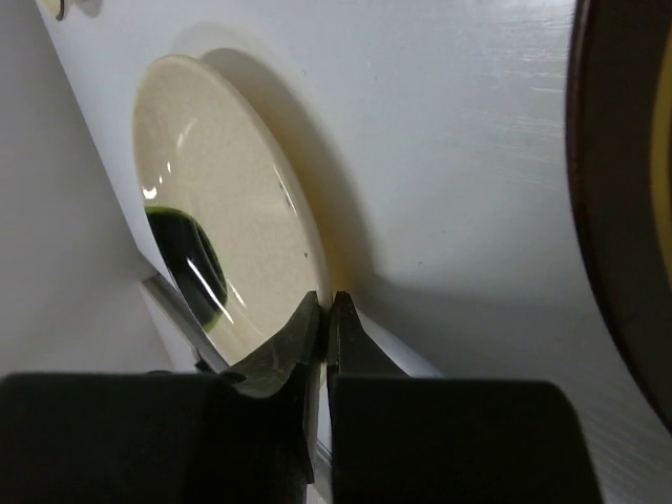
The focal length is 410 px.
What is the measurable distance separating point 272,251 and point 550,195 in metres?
0.116

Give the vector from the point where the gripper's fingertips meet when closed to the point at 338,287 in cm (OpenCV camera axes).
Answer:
(0.3, -0.5, 0.5)

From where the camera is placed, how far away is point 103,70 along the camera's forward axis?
29.2 centimetres

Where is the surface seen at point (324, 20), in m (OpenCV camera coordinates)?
(-0.005, -0.058, 0.104)

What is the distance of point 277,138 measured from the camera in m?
0.144

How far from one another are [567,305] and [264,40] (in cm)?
11.3

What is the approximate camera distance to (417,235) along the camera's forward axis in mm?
110

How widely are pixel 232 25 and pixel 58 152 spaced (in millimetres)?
440

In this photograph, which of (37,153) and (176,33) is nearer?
(176,33)

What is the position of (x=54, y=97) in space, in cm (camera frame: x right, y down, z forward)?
(-32.0, -16.7, 44.8)

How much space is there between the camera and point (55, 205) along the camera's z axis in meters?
0.482

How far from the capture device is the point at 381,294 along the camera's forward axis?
13.4 centimetres

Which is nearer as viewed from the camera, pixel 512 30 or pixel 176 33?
pixel 512 30

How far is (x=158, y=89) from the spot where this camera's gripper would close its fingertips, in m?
0.116

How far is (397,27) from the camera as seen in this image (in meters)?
0.088

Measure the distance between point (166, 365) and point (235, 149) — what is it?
58.5cm

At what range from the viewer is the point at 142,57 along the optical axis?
0.715 feet

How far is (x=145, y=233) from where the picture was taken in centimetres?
42.8

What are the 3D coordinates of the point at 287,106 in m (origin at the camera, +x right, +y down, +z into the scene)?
(-0.019, -0.046, 0.132)

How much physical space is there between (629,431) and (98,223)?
0.575 m

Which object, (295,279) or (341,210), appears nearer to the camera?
(341,210)

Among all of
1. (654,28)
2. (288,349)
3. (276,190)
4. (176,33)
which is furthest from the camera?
(176,33)

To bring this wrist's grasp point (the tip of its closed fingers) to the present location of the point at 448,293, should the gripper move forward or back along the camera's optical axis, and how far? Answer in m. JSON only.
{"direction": "back", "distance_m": 0.040}

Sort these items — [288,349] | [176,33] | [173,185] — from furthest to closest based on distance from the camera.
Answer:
[173,185] → [176,33] → [288,349]

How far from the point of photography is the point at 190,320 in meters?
0.473

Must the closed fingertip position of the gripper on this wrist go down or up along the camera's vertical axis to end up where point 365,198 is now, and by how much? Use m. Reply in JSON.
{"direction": "up", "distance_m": 0.034}
